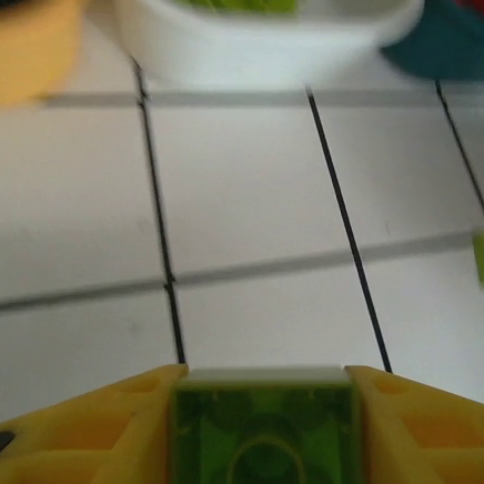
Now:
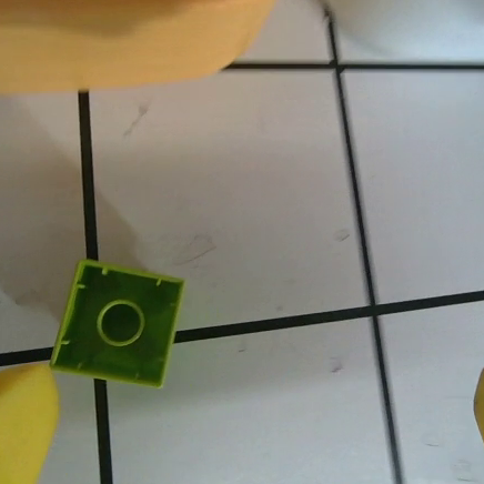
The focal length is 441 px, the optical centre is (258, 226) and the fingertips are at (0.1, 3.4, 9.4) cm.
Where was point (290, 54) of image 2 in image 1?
[103, 94]
